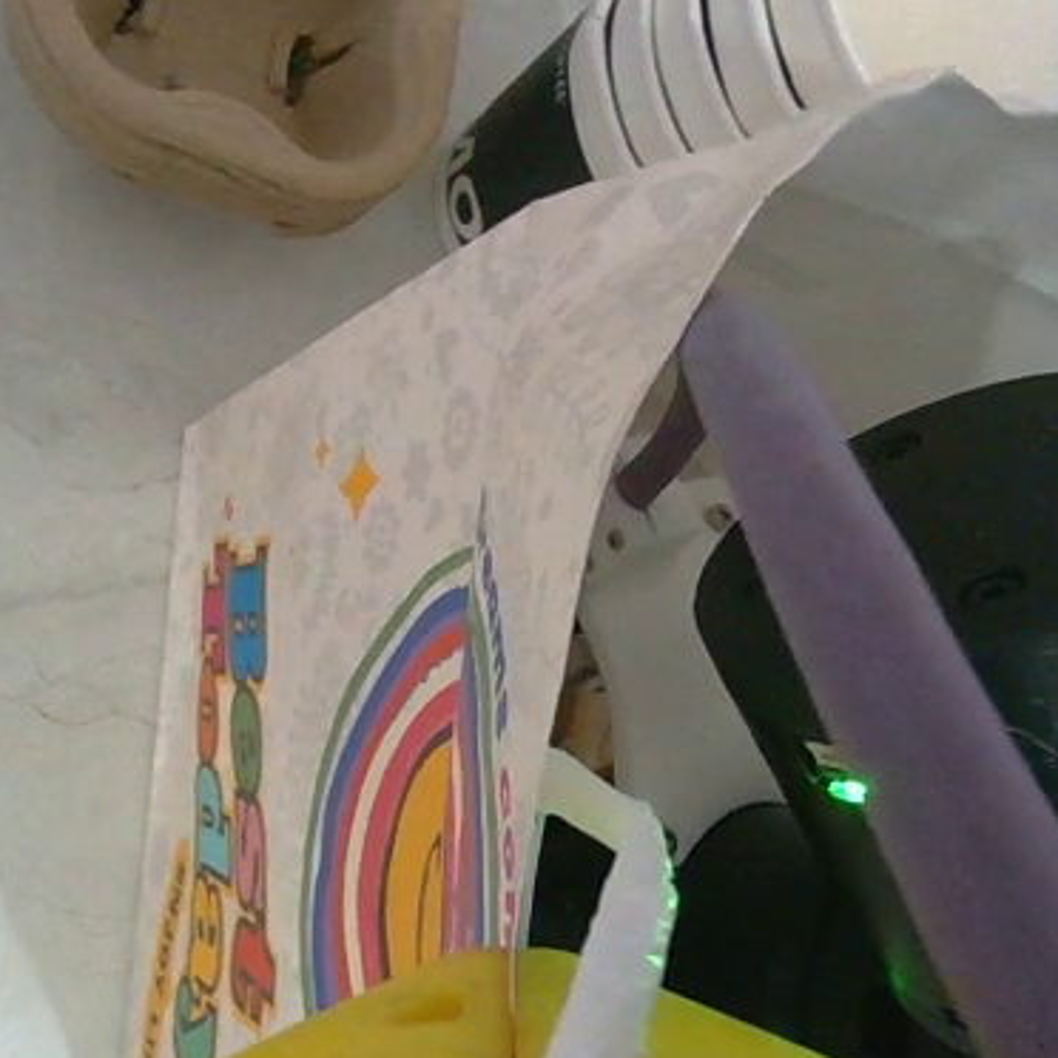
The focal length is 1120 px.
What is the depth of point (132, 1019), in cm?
30.9
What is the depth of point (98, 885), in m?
0.309
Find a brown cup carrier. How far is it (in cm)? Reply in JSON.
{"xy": [251, 61], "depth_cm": 30.5}
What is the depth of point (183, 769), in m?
0.297
